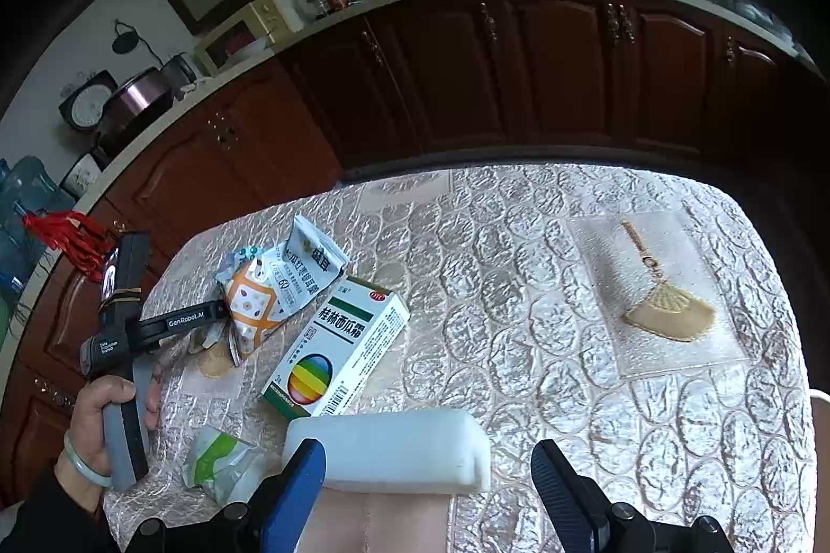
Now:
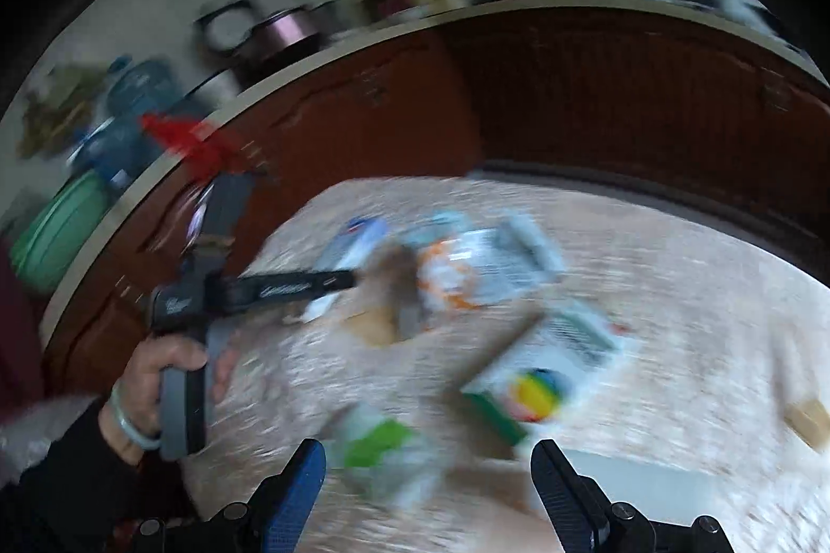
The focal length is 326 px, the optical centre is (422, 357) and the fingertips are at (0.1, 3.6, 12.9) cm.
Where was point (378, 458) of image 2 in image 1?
[213, 469]
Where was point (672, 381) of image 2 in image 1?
[464, 324]
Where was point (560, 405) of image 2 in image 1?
[332, 382]
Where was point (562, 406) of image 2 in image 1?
[333, 382]
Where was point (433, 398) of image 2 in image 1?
[253, 409]
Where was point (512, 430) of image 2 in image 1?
[293, 417]
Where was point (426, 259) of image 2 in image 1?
[234, 291]
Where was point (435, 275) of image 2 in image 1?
[242, 304]
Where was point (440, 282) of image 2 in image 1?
[247, 310]
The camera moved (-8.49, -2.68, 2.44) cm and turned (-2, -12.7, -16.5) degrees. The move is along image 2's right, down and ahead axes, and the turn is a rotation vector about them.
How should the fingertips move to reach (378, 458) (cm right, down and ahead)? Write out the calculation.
In image 1: (213, 469)
Lens distortion: too large to triangulate
Estimated depth ≈ 20.3 cm
Right of the camera ≈ -2.8 cm
Down from the camera ≈ 6.6 cm
From the fingertips = (right, down, depth) - fingertips = (-2.8, 6.6, 20.3) - (0.1, 3.6, 12.9) = (-2.9, 3.0, 7.4) cm
Between the fingers? no
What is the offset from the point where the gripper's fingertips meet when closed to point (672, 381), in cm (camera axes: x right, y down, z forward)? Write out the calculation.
In image 1: (464, 324)
Lens distortion: too large to triangulate
Estimated depth ≈ 15.8 cm
Right of the camera ≈ 15.6 cm
Down from the camera ≈ 1.5 cm
From the fingertips = (right, down, depth) - fingertips = (15.6, 1.5, 15.8) - (0.1, 3.6, 12.9) = (15.5, -2.1, 2.9) cm
Between the fingers? no
